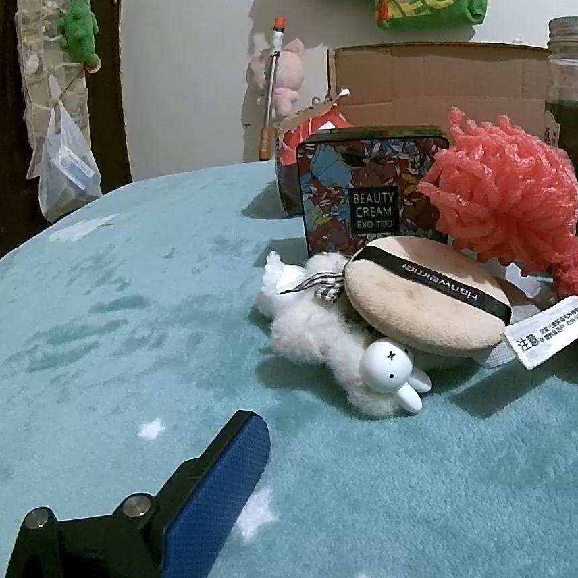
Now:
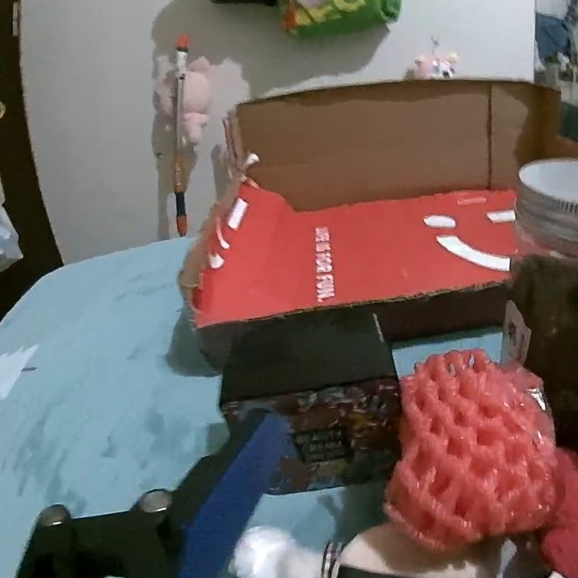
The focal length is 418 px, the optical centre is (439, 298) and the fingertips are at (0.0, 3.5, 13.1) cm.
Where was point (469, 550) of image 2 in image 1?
[492, 274]
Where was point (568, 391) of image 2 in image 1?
out of view
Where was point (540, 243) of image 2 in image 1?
[563, 54]
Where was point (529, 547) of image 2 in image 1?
[551, 282]
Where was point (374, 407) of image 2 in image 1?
[425, 169]
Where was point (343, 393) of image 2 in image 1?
[402, 147]
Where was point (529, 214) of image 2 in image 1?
[555, 36]
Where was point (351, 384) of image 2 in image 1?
[409, 140]
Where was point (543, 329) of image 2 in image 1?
[570, 125]
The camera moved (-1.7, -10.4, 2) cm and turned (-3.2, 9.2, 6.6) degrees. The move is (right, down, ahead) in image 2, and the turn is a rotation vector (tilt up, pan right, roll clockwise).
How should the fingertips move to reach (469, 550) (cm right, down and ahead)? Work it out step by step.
Same point in image 1: (492, 274)
Lens distortion: too large to triangulate
Depth: about 12.5 cm
Right of the camera: about 1.1 cm
Down from the camera: about 8.7 cm
Offset = (right, down, depth) - fingertips = (1.1, 8.7, 12.5) - (0.0, 3.5, 13.1) = (1.1, 5.2, -0.6) cm
Between the fingers? no
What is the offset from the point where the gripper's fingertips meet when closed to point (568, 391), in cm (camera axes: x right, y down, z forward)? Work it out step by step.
Same point in image 1: out of view, so can't triangulate
Depth: about 15.6 cm
Right of the camera: about 5.1 cm
Down from the camera: about 3.6 cm
Offset = (right, down, depth) - fingertips = (5.1, 3.6, 15.6) - (0.0, 3.5, 13.1) = (5.1, 0.1, 2.5) cm
Between the fingers? no
